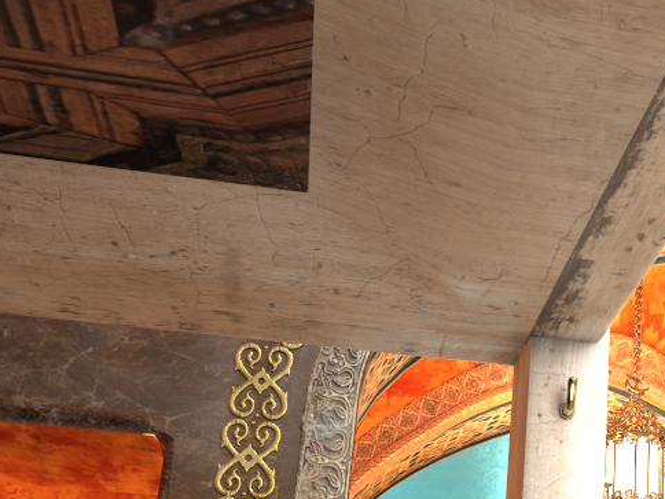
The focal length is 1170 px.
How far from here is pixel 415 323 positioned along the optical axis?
308 cm

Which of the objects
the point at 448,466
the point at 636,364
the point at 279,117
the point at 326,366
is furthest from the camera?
the point at 448,466

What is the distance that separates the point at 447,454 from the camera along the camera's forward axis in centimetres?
945

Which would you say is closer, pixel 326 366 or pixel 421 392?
pixel 326 366

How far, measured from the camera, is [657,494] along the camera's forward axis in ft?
23.5

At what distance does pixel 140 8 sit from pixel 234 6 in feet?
0.54

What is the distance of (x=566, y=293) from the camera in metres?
2.81

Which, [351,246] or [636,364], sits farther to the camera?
[636,364]

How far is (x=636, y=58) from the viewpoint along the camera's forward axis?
6.42 feet

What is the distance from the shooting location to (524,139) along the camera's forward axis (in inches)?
87.5

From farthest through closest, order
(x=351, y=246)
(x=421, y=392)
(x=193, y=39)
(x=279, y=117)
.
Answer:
(x=421, y=392)
(x=351, y=246)
(x=279, y=117)
(x=193, y=39)

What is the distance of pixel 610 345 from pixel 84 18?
6910mm

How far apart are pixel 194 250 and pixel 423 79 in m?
0.92

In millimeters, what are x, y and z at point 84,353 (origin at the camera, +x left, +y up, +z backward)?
(1028, -458, -5268)

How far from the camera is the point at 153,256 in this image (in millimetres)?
2920

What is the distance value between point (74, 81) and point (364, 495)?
6.75 meters

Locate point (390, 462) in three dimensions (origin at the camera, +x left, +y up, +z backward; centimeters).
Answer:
(-42, -151, -832)

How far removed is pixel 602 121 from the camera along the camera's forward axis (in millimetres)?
2135

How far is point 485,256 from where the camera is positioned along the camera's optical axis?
8.80ft

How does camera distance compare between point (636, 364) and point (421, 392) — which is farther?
point (421, 392)

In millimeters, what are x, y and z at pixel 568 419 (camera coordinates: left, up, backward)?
(-609, -436, -2979)

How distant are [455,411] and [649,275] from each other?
1756 millimetres

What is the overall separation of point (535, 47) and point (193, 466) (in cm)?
345
